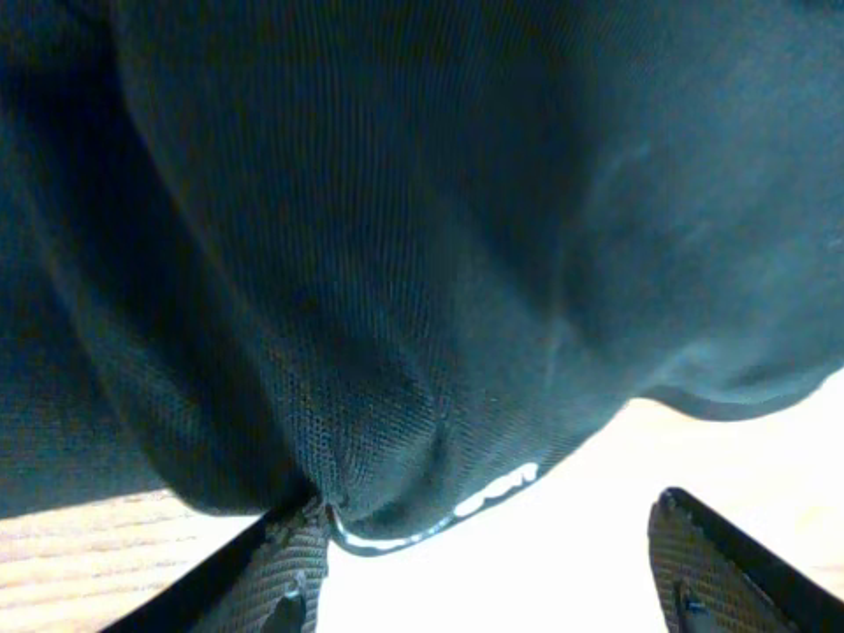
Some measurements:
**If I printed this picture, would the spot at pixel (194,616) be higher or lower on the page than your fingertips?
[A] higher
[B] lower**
[B] lower

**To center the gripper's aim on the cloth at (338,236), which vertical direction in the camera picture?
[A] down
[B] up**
[B] up

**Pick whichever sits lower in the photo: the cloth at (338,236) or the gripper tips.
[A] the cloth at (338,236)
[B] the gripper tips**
[B] the gripper tips

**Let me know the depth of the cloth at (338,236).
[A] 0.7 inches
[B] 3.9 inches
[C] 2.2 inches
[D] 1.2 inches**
[B] 3.9 inches

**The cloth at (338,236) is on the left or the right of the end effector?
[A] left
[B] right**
[A] left

